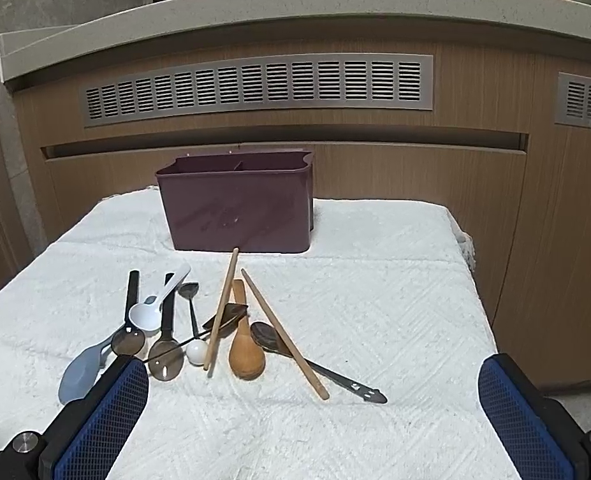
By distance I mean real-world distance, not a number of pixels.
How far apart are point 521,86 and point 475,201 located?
0.192m

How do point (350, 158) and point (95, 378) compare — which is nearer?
point (95, 378)

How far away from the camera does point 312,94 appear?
536 mm

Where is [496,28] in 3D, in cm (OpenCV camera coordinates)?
(27.5, -29.4, 43.4)

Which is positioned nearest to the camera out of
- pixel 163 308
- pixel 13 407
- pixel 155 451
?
pixel 155 451

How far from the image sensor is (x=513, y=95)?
18.57 inches

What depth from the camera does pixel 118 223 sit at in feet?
1.920

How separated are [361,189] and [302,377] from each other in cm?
35.7

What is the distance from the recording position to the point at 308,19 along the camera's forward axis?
482 mm

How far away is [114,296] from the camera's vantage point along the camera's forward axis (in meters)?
0.414

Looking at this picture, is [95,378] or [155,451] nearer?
[155,451]

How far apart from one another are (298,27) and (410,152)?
0.797 ft

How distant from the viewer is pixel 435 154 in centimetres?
53.9

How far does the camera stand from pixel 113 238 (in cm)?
53.8

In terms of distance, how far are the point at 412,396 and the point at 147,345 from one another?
237mm

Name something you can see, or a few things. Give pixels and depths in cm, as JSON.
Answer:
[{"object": "dark purple divided utensil holder", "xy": [239, 206], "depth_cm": 45.1}, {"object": "wooden spoon", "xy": [247, 356], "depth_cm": 31.4}, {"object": "white spoon", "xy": [146, 315], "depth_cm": 37.1}, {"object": "blue-grey spoon", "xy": [79, 375], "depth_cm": 28.7}, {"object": "white towel-covered table", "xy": [379, 477], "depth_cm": 21.3}]

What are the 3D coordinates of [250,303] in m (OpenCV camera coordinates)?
(-0.045, 0.064, 0.393)

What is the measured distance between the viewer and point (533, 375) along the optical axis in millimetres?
703
